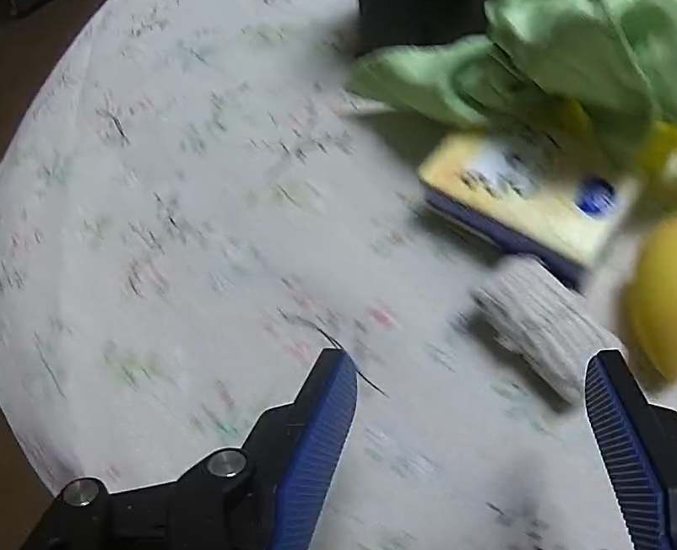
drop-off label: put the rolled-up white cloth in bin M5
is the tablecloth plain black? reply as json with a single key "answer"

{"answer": "no"}

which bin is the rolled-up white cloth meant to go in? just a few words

bin M5

camera distance: the round floral-clothed table at pixel column 152, row 198 less than the green cloth at pixel column 557, row 55?

Nope.

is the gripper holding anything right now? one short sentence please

no, its jaws are open and don't seem to be gripping anything.

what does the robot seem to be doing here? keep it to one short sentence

it seems to be reaching over a table with its jaws open, maybe to pick something up, but the exact task isn't clear.

